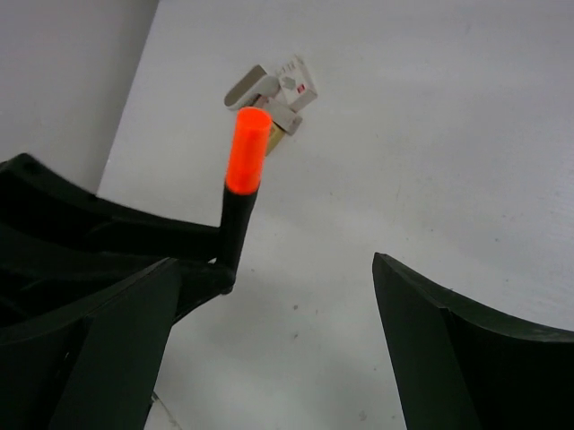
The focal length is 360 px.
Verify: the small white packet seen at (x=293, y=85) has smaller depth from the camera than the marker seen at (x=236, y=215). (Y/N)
N
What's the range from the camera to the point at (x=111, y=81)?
27.3 inches
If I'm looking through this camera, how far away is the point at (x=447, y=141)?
11.0 inches
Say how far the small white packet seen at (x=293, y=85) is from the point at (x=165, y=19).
15.8 inches
